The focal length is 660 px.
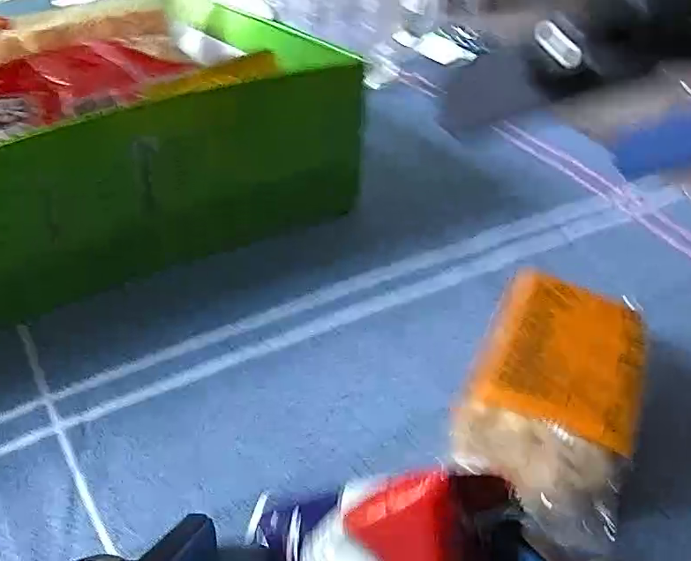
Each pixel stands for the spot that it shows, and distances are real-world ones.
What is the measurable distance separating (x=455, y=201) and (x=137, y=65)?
153 millimetres

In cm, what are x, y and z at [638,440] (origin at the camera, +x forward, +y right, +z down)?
(18.6, 9.1, 4.7)

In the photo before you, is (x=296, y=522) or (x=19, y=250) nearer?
(x=296, y=522)

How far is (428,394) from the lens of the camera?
199 millimetres

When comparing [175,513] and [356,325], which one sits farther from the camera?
[356,325]

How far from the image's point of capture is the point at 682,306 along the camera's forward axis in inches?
9.65

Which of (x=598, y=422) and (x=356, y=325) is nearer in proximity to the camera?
(x=598, y=422)

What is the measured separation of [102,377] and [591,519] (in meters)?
0.148

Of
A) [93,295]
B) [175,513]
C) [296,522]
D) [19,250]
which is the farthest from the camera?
[93,295]

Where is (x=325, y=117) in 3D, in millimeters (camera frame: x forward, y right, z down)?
(249, -8, -63)

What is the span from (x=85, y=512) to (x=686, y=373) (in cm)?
20.1

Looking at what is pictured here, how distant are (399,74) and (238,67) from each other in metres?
0.196

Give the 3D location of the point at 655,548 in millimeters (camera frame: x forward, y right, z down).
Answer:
(153, 84, 69)

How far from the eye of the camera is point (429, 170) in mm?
321

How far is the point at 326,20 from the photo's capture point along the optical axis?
1.239 feet

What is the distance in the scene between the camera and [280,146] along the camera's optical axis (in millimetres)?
244

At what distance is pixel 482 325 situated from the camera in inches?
8.94

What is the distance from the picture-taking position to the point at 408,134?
354 mm

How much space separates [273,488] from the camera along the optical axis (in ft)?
0.550

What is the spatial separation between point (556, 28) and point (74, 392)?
0.545 ft

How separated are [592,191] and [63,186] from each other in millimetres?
246

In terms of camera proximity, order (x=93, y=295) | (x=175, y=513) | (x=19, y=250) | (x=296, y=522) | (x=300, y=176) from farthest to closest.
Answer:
(x=300, y=176) → (x=93, y=295) → (x=19, y=250) → (x=175, y=513) → (x=296, y=522)

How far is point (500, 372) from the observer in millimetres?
158
